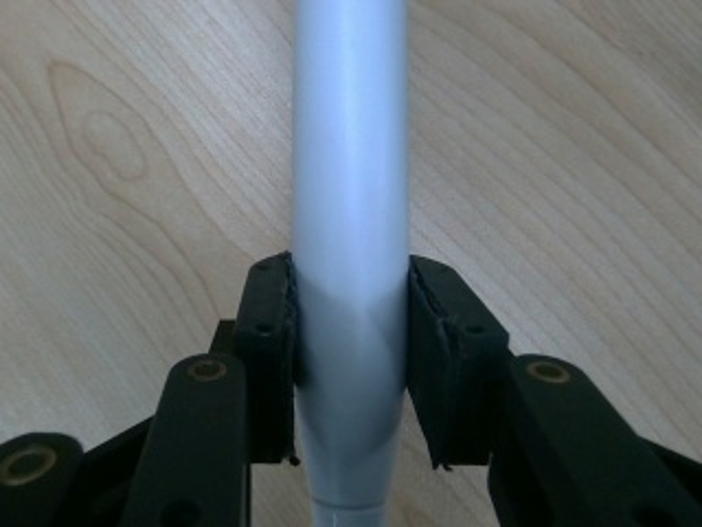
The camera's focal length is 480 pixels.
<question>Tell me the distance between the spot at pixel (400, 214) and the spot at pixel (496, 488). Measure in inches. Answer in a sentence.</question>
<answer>The spot at pixel (400, 214) and the spot at pixel (496, 488) sit about 1.9 inches from each other.</answer>
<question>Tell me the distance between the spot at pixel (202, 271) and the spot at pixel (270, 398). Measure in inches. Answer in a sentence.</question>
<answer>The spot at pixel (202, 271) and the spot at pixel (270, 398) sit about 2.7 inches from each other.</answer>
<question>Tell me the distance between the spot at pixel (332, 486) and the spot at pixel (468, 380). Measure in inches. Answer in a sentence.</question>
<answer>The spot at pixel (332, 486) and the spot at pixel (468, 380) sit about 1.5 inches from each other.</answer>
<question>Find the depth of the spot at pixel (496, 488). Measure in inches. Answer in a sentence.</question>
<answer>Looking through the camera, the spot at pixel (496, 488) is about 2.9 inches away.</answer>
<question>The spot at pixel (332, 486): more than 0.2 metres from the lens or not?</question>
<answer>No.</answer>
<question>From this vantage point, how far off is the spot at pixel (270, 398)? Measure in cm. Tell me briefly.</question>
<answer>The depth of the spot at pixel (270, 398) is 7.4 centimetres.</answer>
